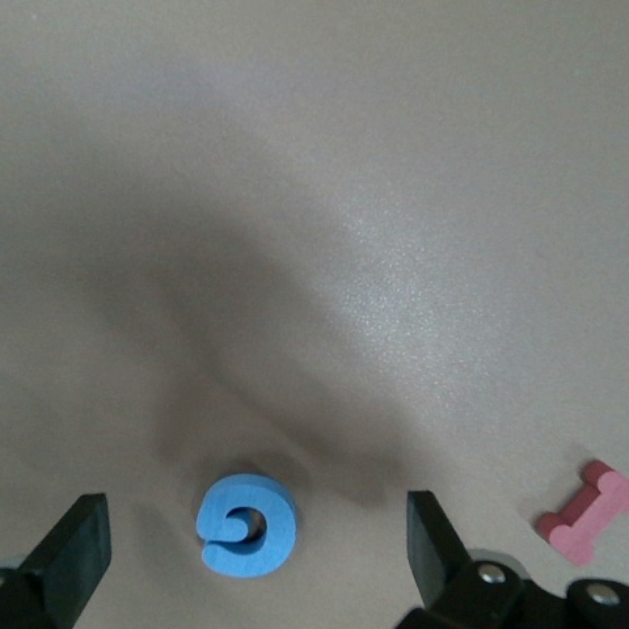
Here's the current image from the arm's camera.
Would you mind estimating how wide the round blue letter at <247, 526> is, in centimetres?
Around 3.1 centimetres
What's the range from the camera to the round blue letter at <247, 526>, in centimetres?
Around 15.8 centimetres
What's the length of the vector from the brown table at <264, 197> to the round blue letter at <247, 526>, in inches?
Around 4.0 inches
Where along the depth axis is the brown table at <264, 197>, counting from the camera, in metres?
Around 0.153 metres
